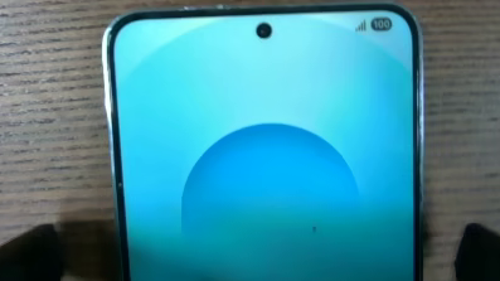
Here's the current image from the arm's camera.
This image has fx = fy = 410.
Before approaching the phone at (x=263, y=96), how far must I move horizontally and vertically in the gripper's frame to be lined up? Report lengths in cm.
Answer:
Shift 0.1 cm right and 3.0 cm up.
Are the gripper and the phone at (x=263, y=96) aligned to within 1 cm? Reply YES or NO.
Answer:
NO.
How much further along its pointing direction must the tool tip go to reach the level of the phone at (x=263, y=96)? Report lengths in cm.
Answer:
Around 1.8 cm to go.
